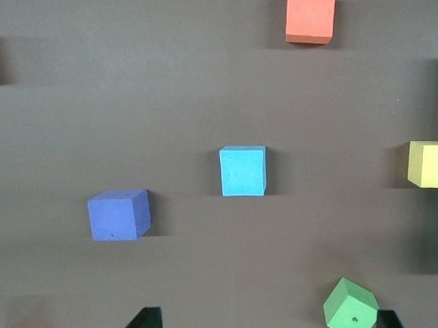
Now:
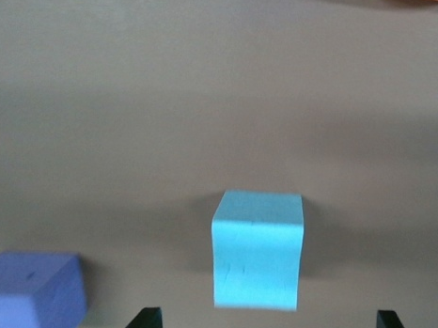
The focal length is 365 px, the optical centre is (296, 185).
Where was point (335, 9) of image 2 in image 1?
[272, 51]
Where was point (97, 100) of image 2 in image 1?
[159, 103]
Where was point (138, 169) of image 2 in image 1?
[180, 137]
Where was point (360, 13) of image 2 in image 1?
[284, 52]
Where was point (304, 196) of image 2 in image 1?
[266, 146]
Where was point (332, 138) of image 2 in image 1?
[278, 114]
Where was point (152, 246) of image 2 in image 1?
[188, 181]
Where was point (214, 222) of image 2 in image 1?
[220, 151]
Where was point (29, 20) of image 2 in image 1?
[129, 67]
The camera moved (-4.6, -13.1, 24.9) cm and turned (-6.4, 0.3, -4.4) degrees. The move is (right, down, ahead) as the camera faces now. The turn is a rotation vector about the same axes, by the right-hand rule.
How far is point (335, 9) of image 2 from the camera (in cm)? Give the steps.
In image 1: (272, 51)
Lens distortion: small
Corrected for the turn = (272, 51) rotated by (6.4, -0.3, 4.4) degrees = (281, 1)
Parallax in x = 281 − 335 = -54 px
Pixels from centre = 281 − 296 = -15 px
Depth = (focal length × move right − pixels from centre × move ahead) ÷ parallax = (365 × (-4.6) − (-15) × 24.9) ÷ (-54) = (-1679 − (-373.5)) ÷ (-54) = -1305.5 ÷ (-54) = 24.2 cm
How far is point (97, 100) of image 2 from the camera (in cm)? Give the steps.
In image 1: (159, 103)
Lens distortion: small
Corrected for the turn = (159, 103) rotated by (6.4, -0.3, 4.4) degrees = (161, 48)
Parallax in x = 161 − 97 = 64 px
Pixels from centre = 161 − 296 = -135 px
Depth = (focal length × move right − pixels from centre × move ahead) ÷ parallax = (365 × (-4.6) − (-135) × 24.9) ÷ 64 = (-1679 − (-3361.5)) ÷ 64 = 1682.5 ÷ 64 = 26.3 cm
